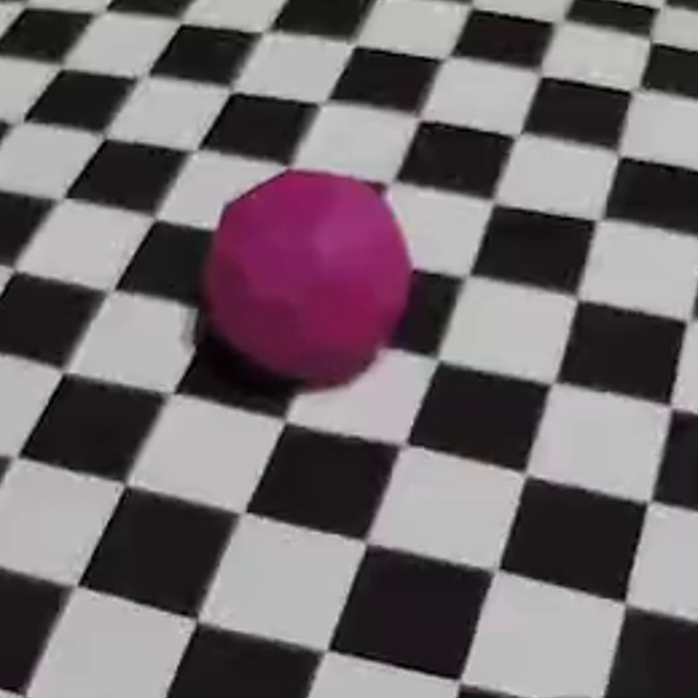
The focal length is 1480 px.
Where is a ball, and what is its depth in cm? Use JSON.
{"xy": [307, 272], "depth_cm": 22.3}
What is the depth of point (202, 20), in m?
0.309
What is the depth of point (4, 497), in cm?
23.1
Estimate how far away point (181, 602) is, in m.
0.219
